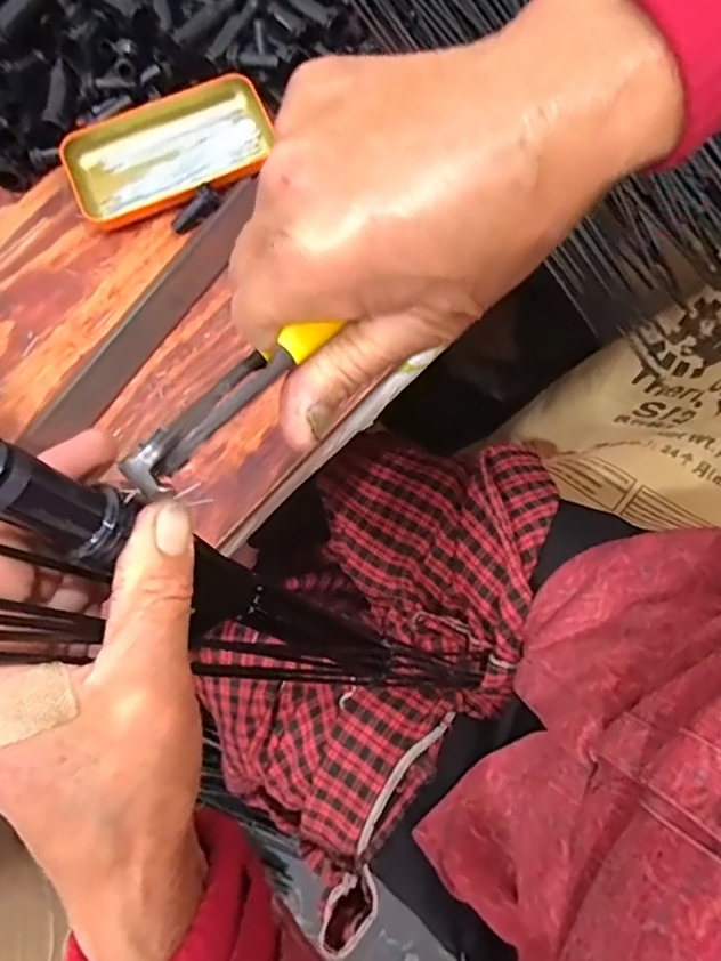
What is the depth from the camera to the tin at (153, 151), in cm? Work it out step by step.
Edges: (71, 189), (266, 112)
True size across the view ≈ 14.9 cm
Size in the image = √((266 − 71)² + (189 − 112)²) = 210 px
Focal length ≈ 640 px
Depth = focal length × true size / size in the image = 640 × 14.9 / 210 = 45.4 cm
